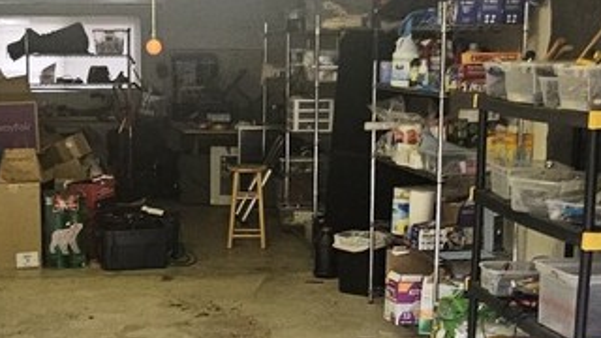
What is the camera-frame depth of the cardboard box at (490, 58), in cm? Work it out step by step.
Edges: (459, 58), (521, 58)
True size across the view ~ 31.9 cm
Apparent size = 521 - 459 = 62 px
Focal length ~ 990 px
Depth = focal length * true size / apparent size = 990 * 31.9 / 62 = 509.4 cm
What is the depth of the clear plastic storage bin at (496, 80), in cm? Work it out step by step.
Edges: (493, 62), (495, 98)
True size across the view ~ 16.3 cm
Apparent size = sqrt((495 - 493)**2 + (98 - 62)**2) = 36 px
Depth = focal length * true size / apparent size = 990 * 16.3 / 36 = 448.2 cm
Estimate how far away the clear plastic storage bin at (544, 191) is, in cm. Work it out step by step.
Edges: (507, 189), (584, 189)
True size across the view ~ 31.7 cm
Apparent size = 584 - 507 = 77 px
Depth = focal length * true size / apparent size = 990 * 31.7 / 77 = 407.6 cm
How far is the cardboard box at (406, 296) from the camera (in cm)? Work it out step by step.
Edges: (404, 274), (404, 328)
True size across the view ~ 30.6 cm
Apparent size = 328 - 274 = 54 px
Depth = focal length * true size / apparent size = 990 * 30.6 / 54 = 561.0 cm
